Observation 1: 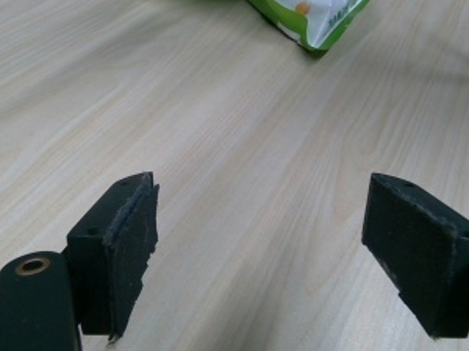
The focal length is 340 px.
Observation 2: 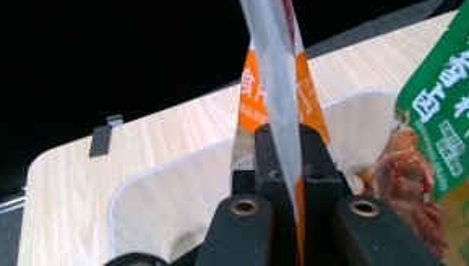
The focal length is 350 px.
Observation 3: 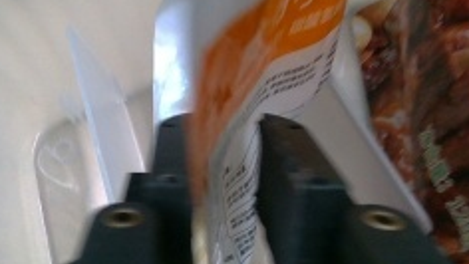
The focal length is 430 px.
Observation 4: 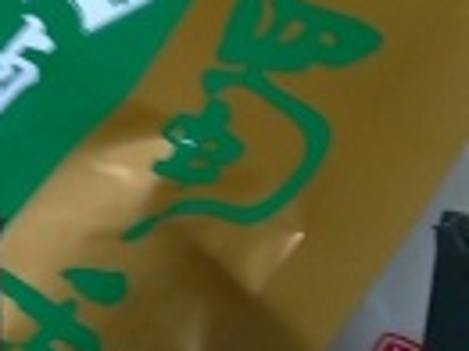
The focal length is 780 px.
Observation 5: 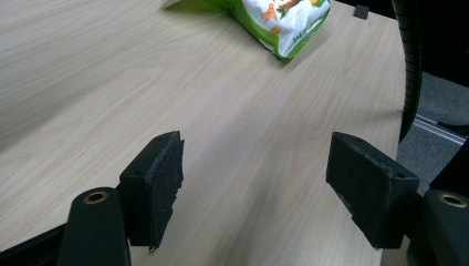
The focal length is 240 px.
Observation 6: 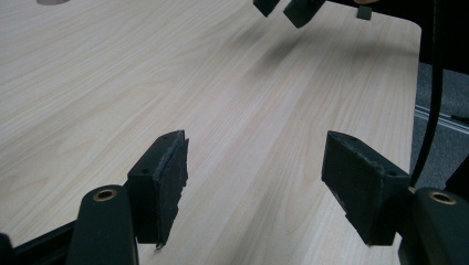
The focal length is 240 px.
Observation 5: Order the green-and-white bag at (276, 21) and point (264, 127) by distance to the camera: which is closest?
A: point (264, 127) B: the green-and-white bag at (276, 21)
A: point (264, 127)
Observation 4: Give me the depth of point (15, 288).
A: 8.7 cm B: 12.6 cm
B: 12.6 cm
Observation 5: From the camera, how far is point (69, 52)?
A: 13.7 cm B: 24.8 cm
B: 24.8 cm
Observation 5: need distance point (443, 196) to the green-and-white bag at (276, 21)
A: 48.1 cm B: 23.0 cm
B: 23.0 cm
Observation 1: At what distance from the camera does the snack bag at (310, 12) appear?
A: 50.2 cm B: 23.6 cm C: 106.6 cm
B: 23.6 cm
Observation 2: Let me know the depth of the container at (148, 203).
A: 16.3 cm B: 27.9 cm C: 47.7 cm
B: 27.9 cm
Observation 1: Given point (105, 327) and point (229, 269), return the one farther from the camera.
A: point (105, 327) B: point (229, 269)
B: point (229, 269)
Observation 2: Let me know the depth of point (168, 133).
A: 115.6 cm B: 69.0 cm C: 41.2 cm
C: 41.2 cm
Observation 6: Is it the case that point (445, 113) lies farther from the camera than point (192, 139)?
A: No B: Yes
B: Yes
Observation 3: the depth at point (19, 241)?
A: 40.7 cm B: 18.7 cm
B: 18.7 cm
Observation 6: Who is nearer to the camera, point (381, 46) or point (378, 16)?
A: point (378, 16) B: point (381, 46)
B: point (381, 46)
